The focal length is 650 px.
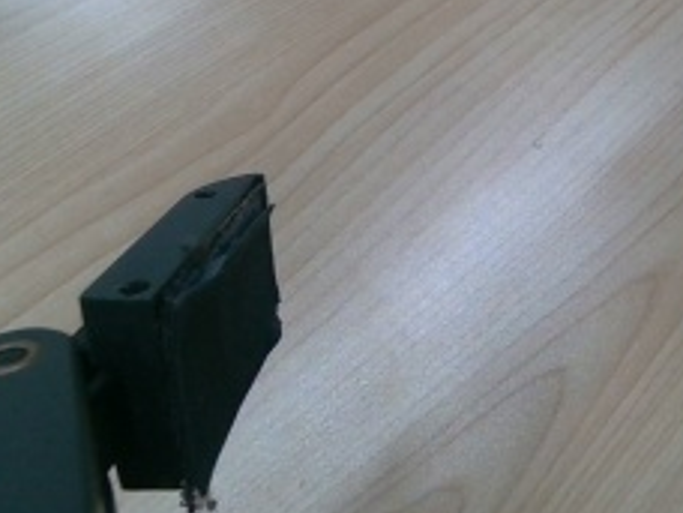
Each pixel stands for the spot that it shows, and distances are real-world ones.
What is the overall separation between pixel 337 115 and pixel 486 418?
10.7 cm

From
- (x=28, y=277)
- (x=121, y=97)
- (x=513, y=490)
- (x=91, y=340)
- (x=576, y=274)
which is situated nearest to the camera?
(x=91, y=340)

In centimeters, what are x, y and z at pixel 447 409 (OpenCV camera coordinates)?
(2.7, 3.9, 16.5)

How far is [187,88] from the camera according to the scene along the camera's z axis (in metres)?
0.23

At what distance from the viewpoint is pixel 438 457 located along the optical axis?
0.16 m

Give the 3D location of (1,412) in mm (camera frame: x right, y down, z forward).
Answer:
(-32, 15, 70)

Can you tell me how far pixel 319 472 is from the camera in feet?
0.54

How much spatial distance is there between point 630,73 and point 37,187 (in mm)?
192

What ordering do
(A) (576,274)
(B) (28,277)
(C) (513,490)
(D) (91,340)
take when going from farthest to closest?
1. (B) (28,277)
2. (A) (576,274)
3. (C) (513,490)
4. (D) (91,340)

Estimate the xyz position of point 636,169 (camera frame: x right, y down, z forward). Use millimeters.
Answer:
(91, -27, 188)

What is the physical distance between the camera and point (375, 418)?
6.59 inches

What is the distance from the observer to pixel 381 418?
0.17m

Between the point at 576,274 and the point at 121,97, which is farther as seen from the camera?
the point at 121,97

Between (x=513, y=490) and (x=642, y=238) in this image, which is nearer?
(x=513, y=490)

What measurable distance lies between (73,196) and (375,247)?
3.69 inches

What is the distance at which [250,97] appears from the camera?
0.22m

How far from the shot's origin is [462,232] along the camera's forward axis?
0.614 feet

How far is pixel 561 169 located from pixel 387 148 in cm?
5.5

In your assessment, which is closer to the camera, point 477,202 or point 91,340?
point 91,340

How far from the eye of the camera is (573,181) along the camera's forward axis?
18.9 centimetres

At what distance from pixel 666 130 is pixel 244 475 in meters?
0.16

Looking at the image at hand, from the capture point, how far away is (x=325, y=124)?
0.21 meters
